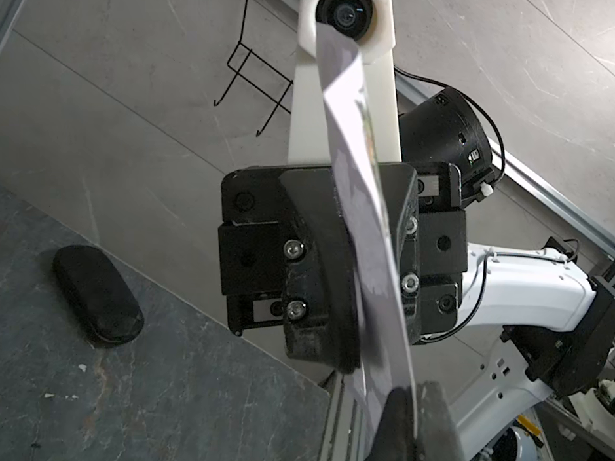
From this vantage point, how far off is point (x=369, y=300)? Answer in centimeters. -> roughly 10.4 cm
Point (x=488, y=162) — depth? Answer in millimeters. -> roughly 259 mm
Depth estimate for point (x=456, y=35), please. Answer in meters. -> roughly 0.630 m
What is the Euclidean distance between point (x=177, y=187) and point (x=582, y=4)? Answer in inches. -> roughly 28.3 in
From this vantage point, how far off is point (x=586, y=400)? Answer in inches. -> roughly 48.1 in
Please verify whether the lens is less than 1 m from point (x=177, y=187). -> yes
